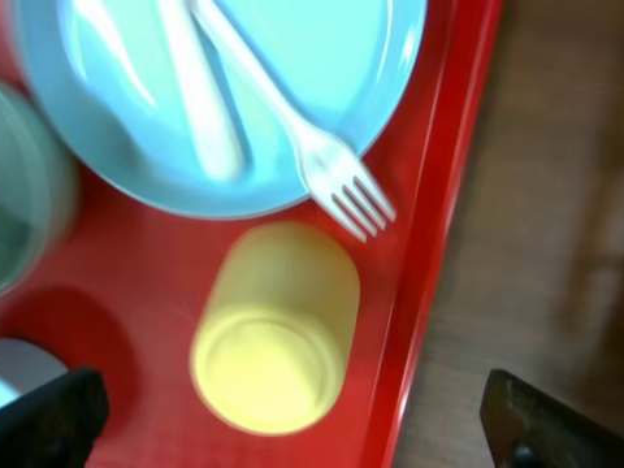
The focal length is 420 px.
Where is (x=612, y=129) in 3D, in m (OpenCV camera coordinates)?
(0.143, -0.050, 0.207)

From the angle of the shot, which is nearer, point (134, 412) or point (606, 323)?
point (606, 323)

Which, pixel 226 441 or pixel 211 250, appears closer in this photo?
pixel 211 250

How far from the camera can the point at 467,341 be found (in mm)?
238

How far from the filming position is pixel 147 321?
0.805 feet

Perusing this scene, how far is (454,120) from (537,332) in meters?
0.126

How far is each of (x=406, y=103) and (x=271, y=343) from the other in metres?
0.133

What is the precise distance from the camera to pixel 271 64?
0.201 m

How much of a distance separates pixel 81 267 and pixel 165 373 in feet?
0.268

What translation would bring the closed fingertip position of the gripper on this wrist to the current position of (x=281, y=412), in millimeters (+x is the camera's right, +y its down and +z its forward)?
(-6, 31, 59)

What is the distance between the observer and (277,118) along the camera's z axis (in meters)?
0.202

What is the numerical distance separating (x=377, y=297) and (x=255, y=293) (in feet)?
0.322

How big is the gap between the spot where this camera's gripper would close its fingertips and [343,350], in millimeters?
66

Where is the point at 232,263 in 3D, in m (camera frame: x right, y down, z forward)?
(-0.036, 0.013, 0.188)

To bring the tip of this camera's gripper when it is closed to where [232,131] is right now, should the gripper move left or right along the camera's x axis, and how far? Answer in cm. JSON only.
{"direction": "left", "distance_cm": 3.4}

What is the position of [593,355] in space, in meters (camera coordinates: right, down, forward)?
(0.153, 0.066, 0.236)

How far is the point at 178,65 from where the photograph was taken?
0.199m

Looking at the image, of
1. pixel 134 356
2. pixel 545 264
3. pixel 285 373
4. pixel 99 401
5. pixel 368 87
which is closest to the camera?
pixel 99 401

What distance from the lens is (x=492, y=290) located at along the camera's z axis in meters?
0.230

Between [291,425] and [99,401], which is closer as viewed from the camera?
[99,401]

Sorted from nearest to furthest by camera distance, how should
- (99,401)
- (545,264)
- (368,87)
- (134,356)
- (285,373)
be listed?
(99,401) < (285,373) < (368,87) < (545,264) < (134,356)

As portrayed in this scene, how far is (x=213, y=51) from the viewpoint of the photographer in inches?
7.86

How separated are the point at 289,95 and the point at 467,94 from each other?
0.081 m

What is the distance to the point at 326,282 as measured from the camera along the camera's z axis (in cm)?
17.5

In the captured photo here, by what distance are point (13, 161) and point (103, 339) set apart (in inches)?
4.50

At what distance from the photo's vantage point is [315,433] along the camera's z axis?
0.257m

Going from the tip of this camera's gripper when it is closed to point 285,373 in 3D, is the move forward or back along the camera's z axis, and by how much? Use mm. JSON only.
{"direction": "forward", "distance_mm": 54}
